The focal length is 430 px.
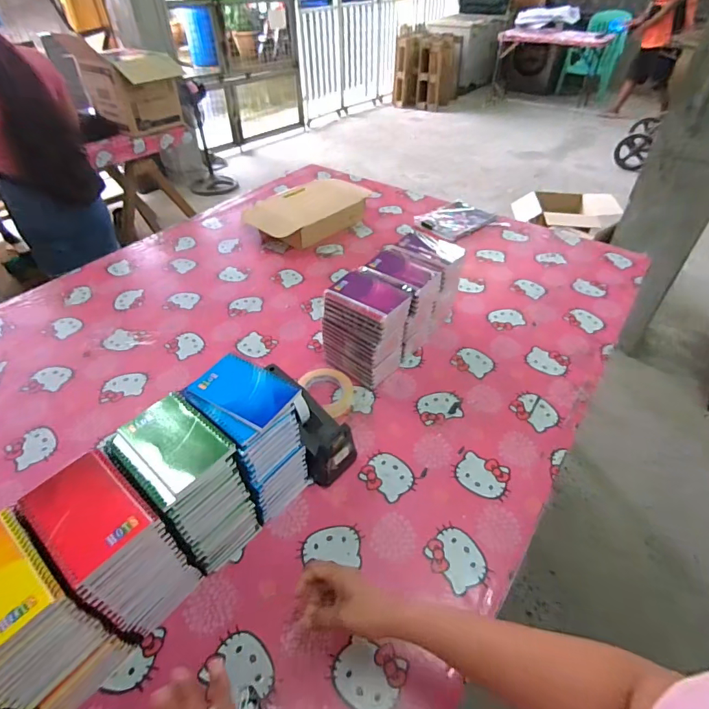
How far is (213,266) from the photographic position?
1.136m

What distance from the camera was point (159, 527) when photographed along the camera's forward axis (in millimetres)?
449

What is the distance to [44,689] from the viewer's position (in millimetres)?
427

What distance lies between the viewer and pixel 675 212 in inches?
65.90

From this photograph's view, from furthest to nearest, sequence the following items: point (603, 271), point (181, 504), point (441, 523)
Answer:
point (603, 271) > point (441, 523) > point (181, 504)

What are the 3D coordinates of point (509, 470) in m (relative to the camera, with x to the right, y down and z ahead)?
(0.250, 0.187, 0.703)

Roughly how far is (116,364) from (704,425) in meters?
2.209

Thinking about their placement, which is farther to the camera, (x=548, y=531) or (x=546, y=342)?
(x=548, y=531)

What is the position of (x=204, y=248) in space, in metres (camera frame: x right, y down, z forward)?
(-0.432, -0.305, 1.213)

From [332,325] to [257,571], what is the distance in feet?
1.363

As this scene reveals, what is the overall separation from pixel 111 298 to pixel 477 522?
0.955 metres

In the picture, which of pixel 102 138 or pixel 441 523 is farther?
pixel 102 138

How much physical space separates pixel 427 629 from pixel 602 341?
72.8 cm

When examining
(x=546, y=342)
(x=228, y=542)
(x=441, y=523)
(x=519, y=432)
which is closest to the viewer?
(x=228, y=542)

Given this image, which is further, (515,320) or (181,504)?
(515,320)

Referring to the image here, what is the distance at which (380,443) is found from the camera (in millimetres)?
729

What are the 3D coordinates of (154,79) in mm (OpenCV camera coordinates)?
(-889, -1223, 1852)

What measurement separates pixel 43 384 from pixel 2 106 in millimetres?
1137

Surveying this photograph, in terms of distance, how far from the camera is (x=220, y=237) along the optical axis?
1.261 meters

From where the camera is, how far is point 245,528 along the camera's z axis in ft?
1.972

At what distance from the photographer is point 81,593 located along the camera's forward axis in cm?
40.3

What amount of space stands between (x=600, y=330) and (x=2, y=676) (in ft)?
3.499

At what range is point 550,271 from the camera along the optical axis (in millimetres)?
1124
